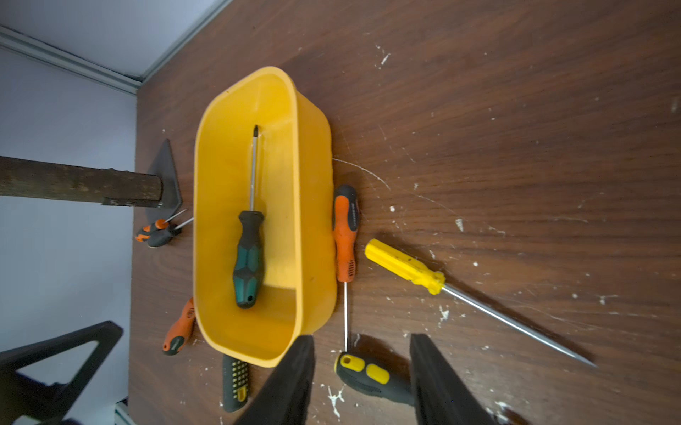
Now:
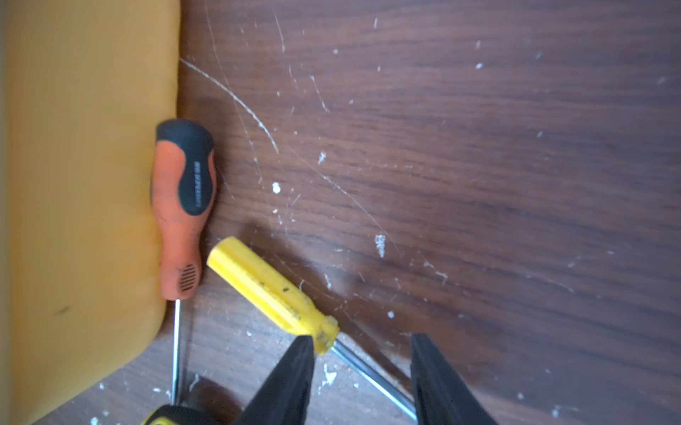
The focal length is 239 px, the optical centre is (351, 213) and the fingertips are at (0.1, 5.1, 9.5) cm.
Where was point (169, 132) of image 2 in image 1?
[340, 191]
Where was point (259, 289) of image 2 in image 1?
[396, 260]
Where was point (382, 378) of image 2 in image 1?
[479, 304]
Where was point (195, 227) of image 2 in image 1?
[353, 239]
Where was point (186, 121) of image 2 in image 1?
[345, 185]
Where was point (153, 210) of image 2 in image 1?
[334, 232]
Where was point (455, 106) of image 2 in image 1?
[485, 141]
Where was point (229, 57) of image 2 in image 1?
[357, 150]
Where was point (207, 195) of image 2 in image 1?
[357, 220]
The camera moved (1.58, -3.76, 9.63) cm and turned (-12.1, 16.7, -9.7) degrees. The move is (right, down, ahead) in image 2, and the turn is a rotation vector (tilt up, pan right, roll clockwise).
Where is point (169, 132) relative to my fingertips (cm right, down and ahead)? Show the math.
In image 1: (340, 191)
Lens distortion: small
With the camera's turn undone = (340, 191) rotated by (12.1, -16.7, 9.7) degrees = (274, 127)
Shift in x = 274 - 169 = 105 px
Pixels from centre = 274 - 351 = -77 px
Depth = (focal length * move right - pixels from centre * move ahead) / shift = (239 * 1.58 - (-77) * 9.63) / 105 = (377.62 - (-741.51)) / 105 = 1119.13 / 105 = 10.7 cm
Right of the camera ~ -8.2 cm
Down from the camera ~ -3.4 cm
Offset = (right, down, depth) - fingertips = (-8.2, -3.4, 10.7) - (0.1, 5.1, 9.5) = (-8.3, -8.5, 1.2) cm
Is that point where the fingertips would close? no
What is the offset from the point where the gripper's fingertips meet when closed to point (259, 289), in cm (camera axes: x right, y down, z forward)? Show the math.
In image 1: (396, 260)
Lens distortion: small
With the camera's turn undone = (396, 260) rotated by (12.1, -16.7, 9.7) degrees = (322, 209)
Shift in y = 209 - 289 = -80 px
Pixels from centre = 209 - 213 = -4 px
Depth = (focal length * move down - pixels from centre * move ahead) / shift = (239 * (-3.76) - (-4) * 9.63) / (-80) = (-898.64 - (-38.52)) / (-80) = -860.12 / (-80) = 10.8 cm
Right of the camera ~ -4.1 cm
Down from the camera ~ 3.2 cm
Offset = (right, down, depth) - fingertips = (-4.1, 3.2, 10.8) - (0.1, 5.1, 9.5) = (-4.2, -1.9, 1.3) cm
Is that point where the fingertips would close? no
